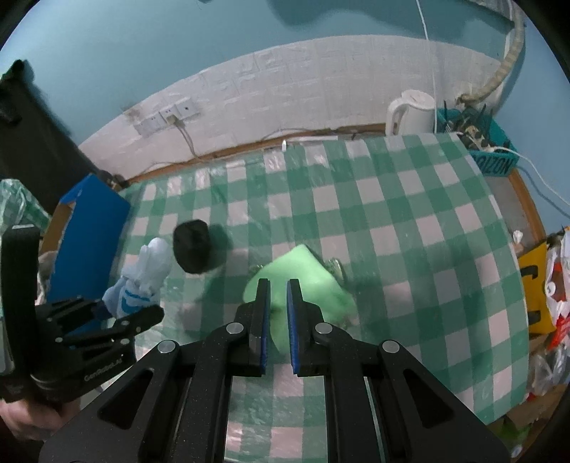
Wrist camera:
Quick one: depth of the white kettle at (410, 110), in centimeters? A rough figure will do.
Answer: I'd estimate 50 cm.
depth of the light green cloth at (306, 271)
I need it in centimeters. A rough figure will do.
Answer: Looks like 23 cm.
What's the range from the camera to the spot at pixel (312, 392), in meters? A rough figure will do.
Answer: Around 0.17 m.
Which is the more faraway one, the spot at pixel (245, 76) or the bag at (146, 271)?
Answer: Looks like the spot at pixel (245, 76).
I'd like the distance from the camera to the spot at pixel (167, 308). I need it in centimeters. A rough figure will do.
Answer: 26 cm.
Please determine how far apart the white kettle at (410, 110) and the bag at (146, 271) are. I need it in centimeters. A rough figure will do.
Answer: Around 73 cm.
